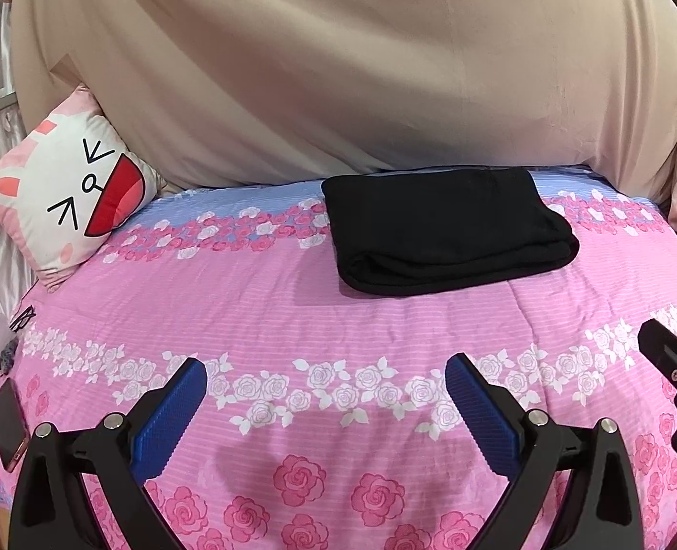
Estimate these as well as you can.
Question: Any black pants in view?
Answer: Yes

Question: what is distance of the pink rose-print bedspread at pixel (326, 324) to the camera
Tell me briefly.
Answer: From the lens, the pink rose-print bedspread at pixel (326, 324) is about 27.9 centimetres away.

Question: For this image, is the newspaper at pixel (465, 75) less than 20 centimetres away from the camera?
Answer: I'd need a view that shows the newspaper, and this one doesn't.

